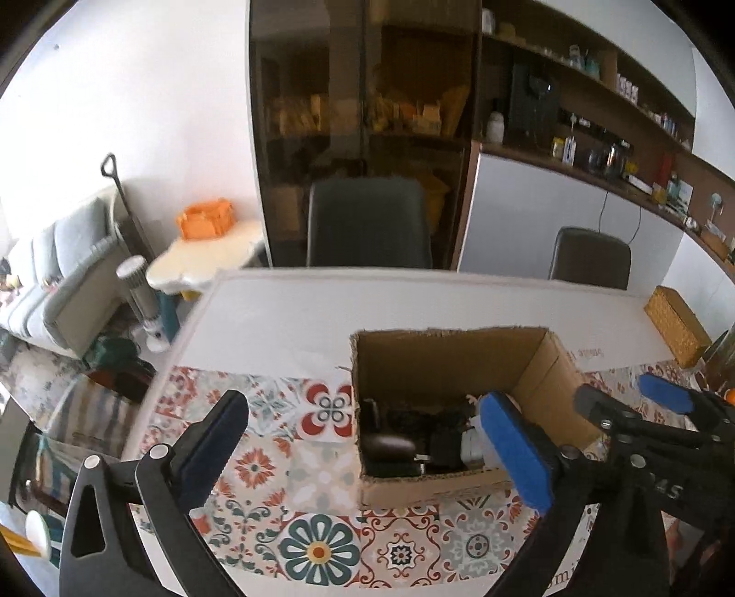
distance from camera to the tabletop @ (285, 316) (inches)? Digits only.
20.1
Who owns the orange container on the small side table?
I can't tell from the photo who owns it.
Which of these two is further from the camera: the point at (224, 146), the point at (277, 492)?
point at (224, 146)
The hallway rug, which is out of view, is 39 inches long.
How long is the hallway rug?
The hallway rug is 39 inches long.
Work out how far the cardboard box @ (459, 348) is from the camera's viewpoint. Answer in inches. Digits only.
11.4
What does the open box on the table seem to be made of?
Brown cardboard
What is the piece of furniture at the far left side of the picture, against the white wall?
It is a sofa with light-coloured cushions.
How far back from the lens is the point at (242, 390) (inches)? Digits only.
15.3
